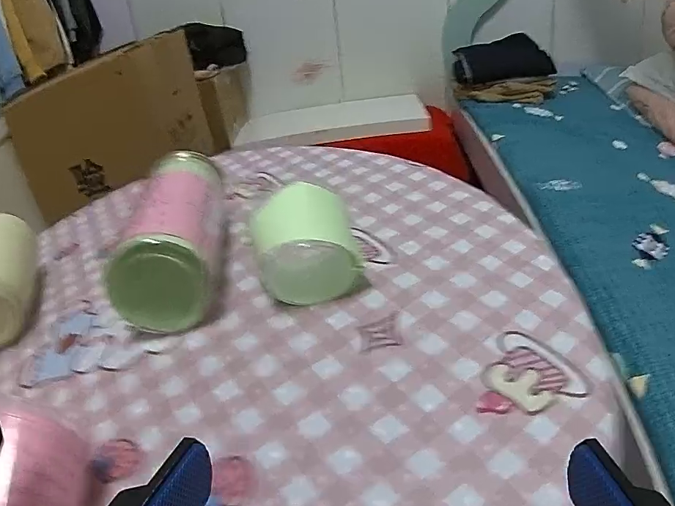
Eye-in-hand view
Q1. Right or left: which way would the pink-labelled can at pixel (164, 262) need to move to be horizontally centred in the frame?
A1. right

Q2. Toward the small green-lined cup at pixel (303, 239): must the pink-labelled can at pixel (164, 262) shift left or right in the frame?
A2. right

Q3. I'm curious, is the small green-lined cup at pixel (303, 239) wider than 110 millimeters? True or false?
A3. false

